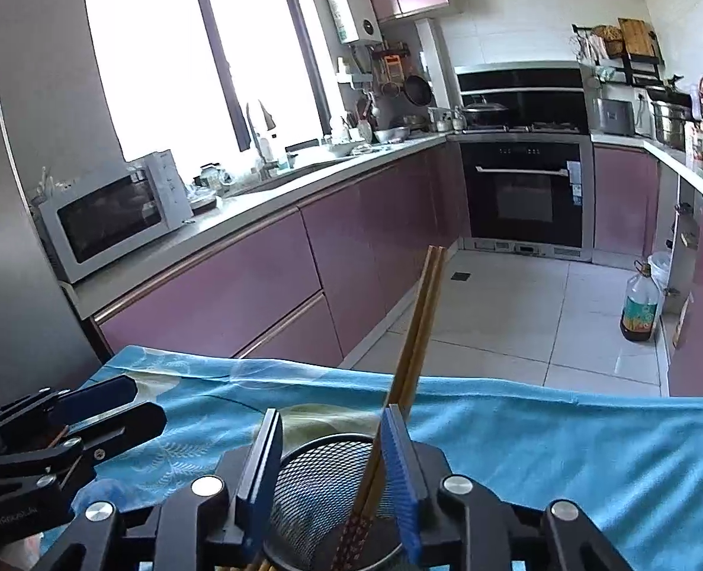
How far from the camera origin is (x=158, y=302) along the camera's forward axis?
782mm

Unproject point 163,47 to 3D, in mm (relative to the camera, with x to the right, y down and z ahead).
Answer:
(-845, -1162, 1282)

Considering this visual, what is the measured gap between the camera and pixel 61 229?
0.719 metres

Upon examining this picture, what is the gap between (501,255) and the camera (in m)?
2.218

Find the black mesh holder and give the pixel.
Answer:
(328,512)

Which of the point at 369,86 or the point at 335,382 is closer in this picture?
the point at 335,382

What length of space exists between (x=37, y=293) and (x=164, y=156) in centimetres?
59.4

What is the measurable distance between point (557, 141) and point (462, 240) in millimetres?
958

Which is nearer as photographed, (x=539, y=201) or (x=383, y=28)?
(x=539, y=201)

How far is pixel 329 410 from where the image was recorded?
13.24 inches

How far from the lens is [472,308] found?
1755mm

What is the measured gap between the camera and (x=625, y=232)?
5.500ft

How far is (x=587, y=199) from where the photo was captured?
5.721 ft

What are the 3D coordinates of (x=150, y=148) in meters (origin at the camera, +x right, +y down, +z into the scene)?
(-0.851, -0.624, 1.331)

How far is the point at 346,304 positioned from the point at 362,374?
105.6cm

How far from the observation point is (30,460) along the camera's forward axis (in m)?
0.085

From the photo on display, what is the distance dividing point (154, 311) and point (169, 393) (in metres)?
0.441
